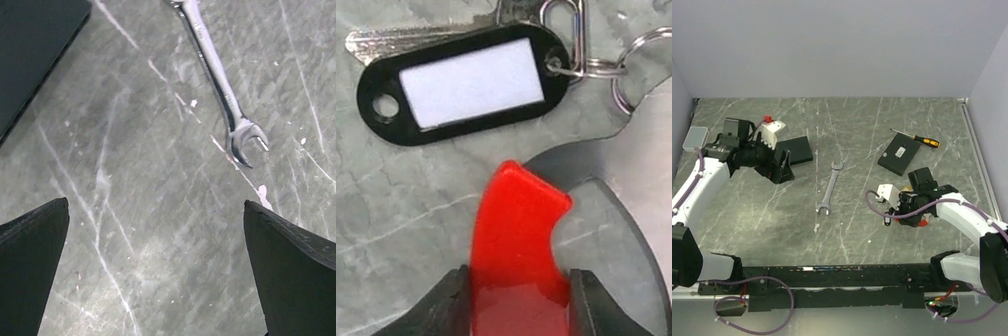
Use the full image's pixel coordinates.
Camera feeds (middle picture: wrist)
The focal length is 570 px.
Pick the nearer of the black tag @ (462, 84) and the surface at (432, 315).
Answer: The surface at (432, 315) is in front.
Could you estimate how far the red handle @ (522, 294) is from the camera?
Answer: It's roughly 6 inches from the lens.
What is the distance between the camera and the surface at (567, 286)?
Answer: It's about 6 inches away.
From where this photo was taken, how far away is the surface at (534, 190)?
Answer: 5 inches, roughly.
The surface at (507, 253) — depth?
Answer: The surface at (507, 253) sits about 6 inches away.
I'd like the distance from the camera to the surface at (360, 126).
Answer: 5 inches.
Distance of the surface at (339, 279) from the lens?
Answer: The camera is 6 inches from the surface at (339, 279).
